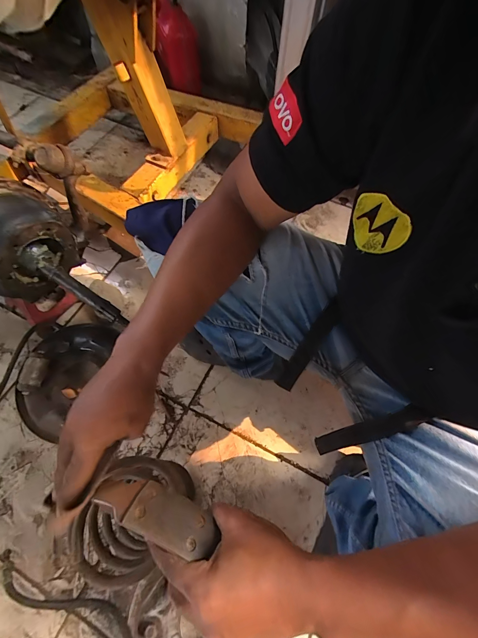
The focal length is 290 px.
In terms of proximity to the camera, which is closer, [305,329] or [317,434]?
[305,329]

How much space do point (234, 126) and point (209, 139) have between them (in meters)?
0.089

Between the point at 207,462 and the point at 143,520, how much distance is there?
43.3 centimetres

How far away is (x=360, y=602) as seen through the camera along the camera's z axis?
0.644ft

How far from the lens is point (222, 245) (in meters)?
0.313

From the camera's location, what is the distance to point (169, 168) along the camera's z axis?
80.0 cm

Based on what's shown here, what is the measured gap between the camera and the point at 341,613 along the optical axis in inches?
7.71

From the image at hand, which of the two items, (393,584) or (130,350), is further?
(130,350)

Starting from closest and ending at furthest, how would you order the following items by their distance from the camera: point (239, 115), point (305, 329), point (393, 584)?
point (393, 584)
point (305, 329)
point (239, 115)

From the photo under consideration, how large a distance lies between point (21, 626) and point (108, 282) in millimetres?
716

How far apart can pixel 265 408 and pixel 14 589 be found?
574mm

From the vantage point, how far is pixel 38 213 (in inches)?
17.91

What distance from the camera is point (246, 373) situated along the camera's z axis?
0.617 m

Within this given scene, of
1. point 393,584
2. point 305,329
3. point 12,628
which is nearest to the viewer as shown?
point 393,584

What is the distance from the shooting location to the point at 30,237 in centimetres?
44.6

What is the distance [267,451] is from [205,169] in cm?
91.6

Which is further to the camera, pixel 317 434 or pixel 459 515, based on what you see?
pixel 317 434

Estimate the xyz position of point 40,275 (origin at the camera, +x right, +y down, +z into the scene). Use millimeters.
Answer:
(-355, -77, 516)

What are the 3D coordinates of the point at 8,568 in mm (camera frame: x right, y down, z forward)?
(-431, 466, 540)

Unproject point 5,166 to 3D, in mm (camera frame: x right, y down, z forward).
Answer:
(-647, -423, 801)

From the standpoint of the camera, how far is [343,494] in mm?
507

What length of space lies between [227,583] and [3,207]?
1.787 feet

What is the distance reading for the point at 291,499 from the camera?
0.606 metres
